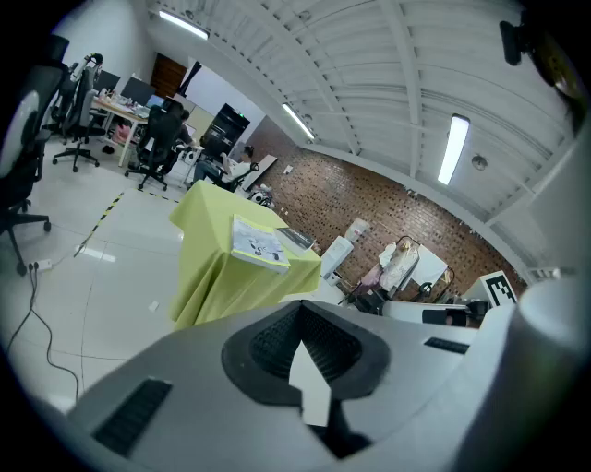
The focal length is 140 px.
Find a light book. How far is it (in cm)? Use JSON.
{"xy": [259, 244], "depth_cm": 46.2}
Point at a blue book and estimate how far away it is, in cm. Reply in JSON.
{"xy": [295, 239], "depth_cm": 71.5}
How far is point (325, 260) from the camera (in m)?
2.60
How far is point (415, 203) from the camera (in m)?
2.19
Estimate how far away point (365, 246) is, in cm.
257.8
